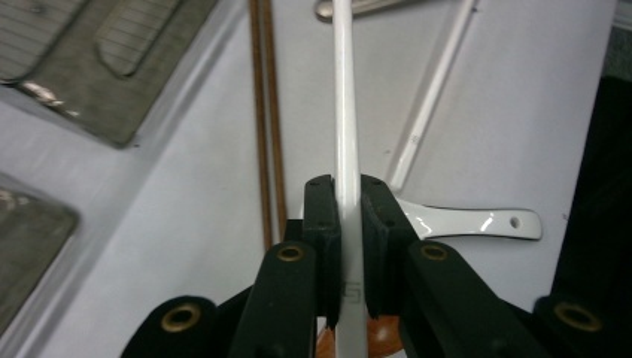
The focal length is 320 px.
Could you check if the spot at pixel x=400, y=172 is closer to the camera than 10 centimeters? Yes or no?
no

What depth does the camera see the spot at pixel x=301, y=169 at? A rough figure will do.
about 20 centimeters

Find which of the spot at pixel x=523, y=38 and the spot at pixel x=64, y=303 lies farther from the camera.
the spot at pixel x=523, y=38

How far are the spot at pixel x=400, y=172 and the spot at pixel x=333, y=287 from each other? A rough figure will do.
about 13 centimeters

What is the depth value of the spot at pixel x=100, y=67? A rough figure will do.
about 17 centimeters

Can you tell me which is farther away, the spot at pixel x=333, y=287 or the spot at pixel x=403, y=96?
the spot at pixel x=403, y=96

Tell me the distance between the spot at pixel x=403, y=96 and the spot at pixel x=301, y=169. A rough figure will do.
about 8 centimeters

